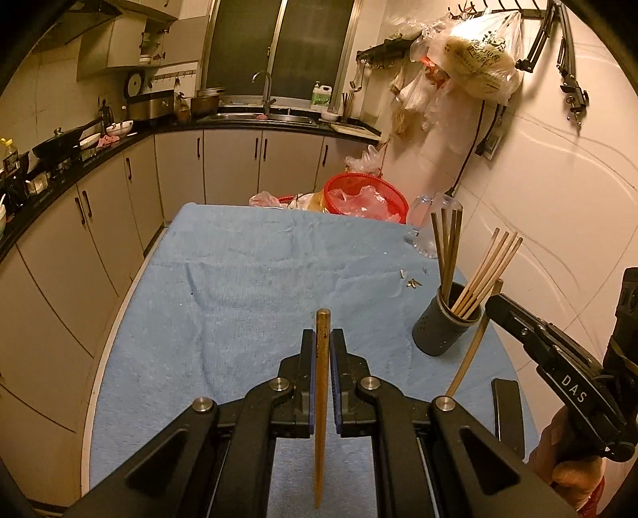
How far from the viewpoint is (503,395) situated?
295 mm

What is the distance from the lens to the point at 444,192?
76.5 cm

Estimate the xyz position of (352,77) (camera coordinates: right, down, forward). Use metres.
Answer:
(0.262, -1.492, 1.409)

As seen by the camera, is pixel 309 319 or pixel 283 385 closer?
pixel 283 385

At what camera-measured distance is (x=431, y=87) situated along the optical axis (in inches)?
26.60

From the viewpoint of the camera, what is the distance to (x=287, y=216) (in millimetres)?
578

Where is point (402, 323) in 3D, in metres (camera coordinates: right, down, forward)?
(0.146, 0.087, 0.398)

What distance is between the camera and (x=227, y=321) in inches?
13.27

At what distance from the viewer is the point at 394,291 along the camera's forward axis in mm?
453

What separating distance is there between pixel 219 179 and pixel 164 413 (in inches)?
58.96

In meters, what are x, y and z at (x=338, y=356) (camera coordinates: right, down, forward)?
(0.008, 0.034, 0.094)

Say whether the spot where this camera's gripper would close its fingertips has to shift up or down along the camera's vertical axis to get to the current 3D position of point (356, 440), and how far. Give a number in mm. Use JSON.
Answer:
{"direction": "down", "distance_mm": 168}

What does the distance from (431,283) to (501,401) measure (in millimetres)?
294

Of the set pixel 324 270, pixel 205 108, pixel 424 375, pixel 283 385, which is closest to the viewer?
pixel 283 385

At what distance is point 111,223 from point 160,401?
44.97 inches

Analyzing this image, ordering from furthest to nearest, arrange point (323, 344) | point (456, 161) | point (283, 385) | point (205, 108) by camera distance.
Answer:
point (205, 108), point (456, 161), point (323, 344), point (283, 385)

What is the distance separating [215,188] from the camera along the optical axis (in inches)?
57.33

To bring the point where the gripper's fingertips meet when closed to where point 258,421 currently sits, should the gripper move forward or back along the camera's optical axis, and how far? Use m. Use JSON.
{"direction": "back", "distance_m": 0.072}

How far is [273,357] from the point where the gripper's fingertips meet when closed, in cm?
20.7

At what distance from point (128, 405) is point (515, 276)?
795 mm

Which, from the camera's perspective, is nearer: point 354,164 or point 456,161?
point 456,161

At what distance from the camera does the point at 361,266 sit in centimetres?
49.0

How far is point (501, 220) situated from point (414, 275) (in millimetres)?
324

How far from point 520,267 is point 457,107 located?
504 millimetres

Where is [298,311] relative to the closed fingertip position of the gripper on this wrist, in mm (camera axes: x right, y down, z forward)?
(-31, 25, 247)

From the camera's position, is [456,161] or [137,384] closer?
[137,384]

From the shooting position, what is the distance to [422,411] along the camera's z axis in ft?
0.216
